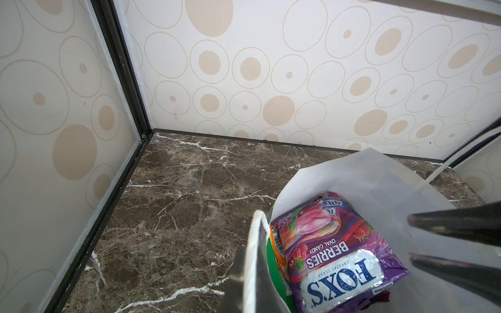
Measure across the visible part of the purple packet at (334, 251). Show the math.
Real size ≈ 12.2 cm
Edges: (290, 285), (370, 225)
Size in the image = √((370 − 290)² + (285 − 225)²) = 100 px
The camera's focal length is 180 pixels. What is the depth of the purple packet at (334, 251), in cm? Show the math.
Distance from the camera = focal length × real size / size in the image = 180 × 12.2 / 100 = 22.0 cm
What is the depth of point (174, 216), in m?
0.396
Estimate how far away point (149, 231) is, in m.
0.368
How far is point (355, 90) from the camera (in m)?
0.533
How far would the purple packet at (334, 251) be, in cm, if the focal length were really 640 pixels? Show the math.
Distance from the camera = focal length × real size / size in the image = 640 × 12.2 / 100 = 78.1 cm
